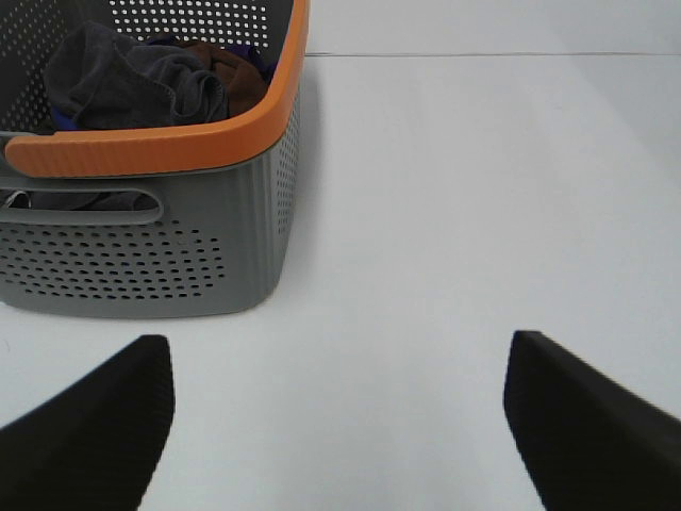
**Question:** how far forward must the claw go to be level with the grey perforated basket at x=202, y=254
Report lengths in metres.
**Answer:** 0.230 m

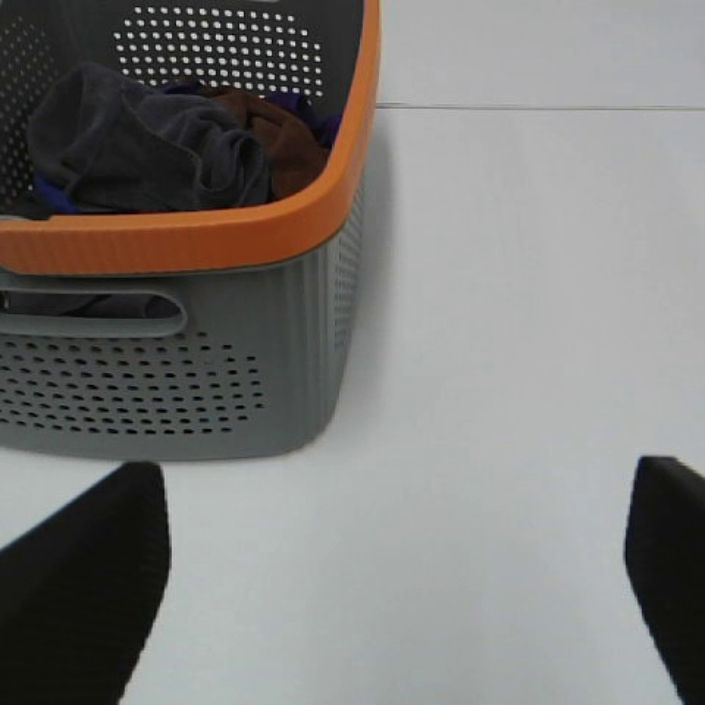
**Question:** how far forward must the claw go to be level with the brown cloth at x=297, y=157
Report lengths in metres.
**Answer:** 0.412 m

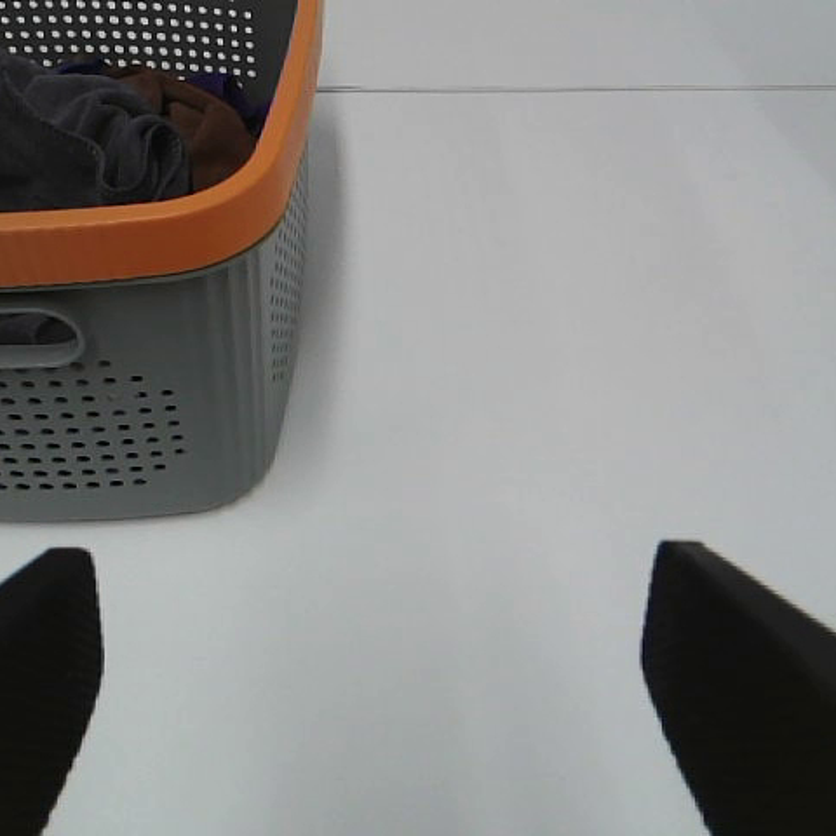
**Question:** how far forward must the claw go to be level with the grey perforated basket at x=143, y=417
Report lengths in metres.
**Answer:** 0.229 m

